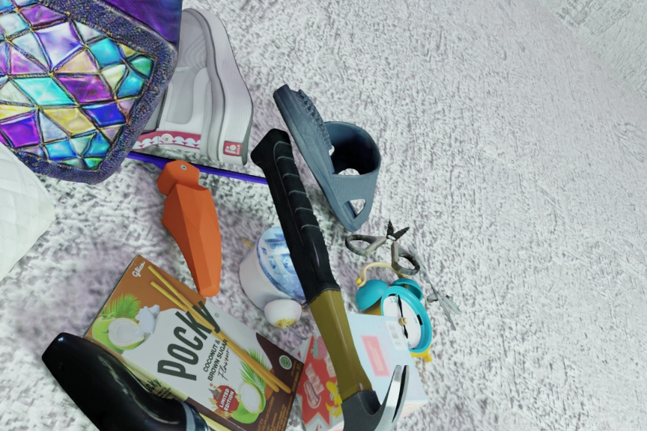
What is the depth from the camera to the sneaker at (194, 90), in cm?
76.3
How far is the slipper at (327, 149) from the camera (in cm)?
77.0
